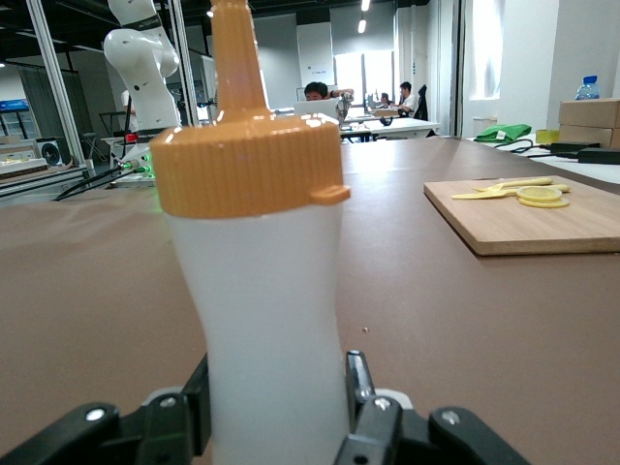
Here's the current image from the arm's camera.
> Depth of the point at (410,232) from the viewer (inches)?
It's roughly 19.2 in from the lens.
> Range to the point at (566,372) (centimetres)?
Its depth is about 22.3 cm.
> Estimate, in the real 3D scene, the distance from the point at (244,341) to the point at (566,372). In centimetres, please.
The distance is about 21.9 cm.
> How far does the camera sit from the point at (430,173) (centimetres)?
It's roughly 86.1 cm from the lens.
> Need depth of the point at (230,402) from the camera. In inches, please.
It's 4.2 in away.
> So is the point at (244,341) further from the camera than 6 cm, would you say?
Yes
